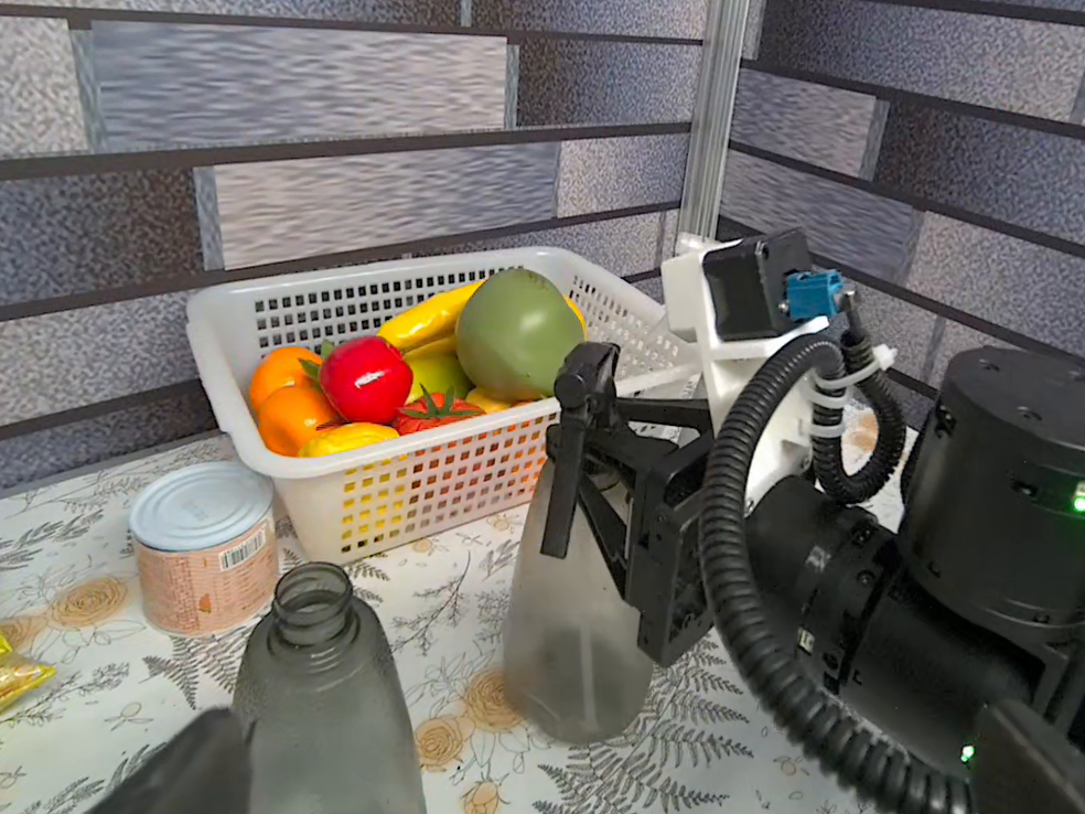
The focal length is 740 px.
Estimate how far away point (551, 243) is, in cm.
84.7
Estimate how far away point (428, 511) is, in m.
0.496
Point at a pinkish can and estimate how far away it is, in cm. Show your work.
Position in the image: (205, 509)
Opposite edges: (193, 466), (221, 632)
Span in pixels = sqrt((221 - 193)**2 + (632 - 466)**2) = 168 px
True span ~ 9.4 cm
Depth = focal length * true span / span in pixels = 740 * 9.4 / 168 = 41.4 cm
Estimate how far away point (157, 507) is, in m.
0.430
